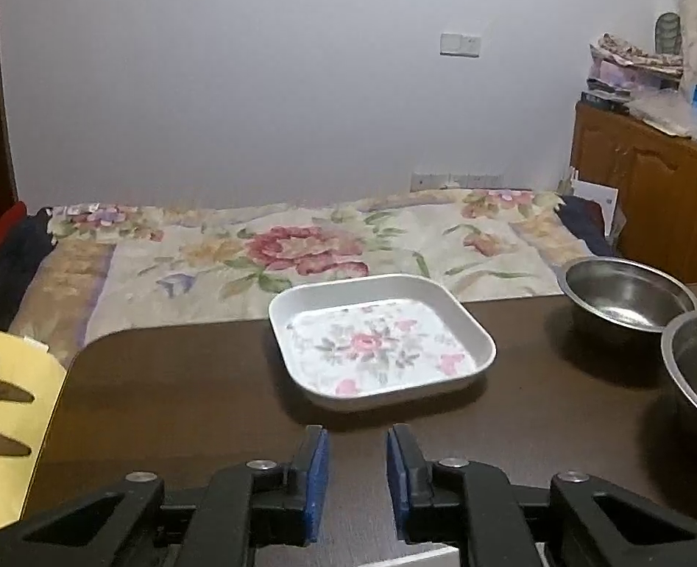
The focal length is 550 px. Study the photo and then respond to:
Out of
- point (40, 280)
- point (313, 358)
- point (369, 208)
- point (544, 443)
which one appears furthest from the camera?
point (369, 208)

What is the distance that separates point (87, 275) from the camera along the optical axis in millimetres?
1037

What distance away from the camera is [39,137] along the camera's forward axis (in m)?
1.916

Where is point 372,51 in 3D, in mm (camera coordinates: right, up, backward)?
(91, 917, -2024)

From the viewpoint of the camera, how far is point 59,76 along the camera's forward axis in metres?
1.831

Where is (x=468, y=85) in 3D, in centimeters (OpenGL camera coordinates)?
(49.3, 82.7, -214.0)

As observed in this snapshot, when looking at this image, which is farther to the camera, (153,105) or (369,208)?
(153,105)

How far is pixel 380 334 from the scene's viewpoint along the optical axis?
42.6 cm

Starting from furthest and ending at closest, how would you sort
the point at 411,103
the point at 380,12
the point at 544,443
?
the point at 411,103
the point at 380,12
the point at 544,443

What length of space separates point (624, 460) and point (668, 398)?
0.292 feet

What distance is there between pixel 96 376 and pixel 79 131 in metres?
1.932

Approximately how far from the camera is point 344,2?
6.288 feet

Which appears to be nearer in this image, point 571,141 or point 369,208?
point 369,208

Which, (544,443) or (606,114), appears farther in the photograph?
(606,114)

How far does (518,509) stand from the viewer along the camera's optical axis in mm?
81

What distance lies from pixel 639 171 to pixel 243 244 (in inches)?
60.03

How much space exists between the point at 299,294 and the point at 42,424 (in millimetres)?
309

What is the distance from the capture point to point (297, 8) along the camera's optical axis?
1901 mm

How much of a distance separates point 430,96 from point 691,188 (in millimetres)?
1086

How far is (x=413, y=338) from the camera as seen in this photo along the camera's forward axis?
1.391 ft

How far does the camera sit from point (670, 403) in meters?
0.351

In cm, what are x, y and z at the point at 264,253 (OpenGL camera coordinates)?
(-18.7, 6.7, -121.0)

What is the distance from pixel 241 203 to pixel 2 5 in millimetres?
1344
